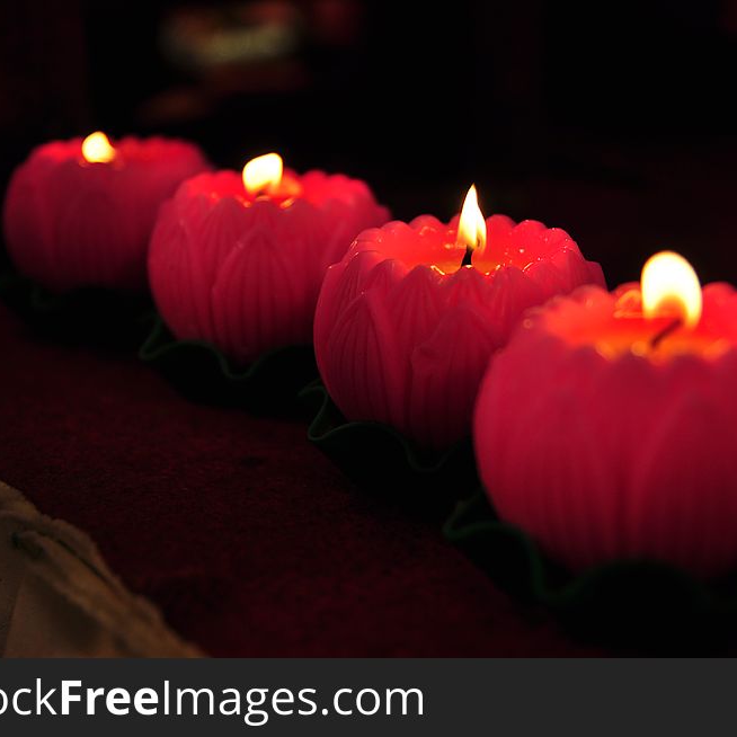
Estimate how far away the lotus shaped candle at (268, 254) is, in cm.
49.5
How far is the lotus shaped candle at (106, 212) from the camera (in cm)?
55.4
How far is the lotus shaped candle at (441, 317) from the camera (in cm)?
43.7
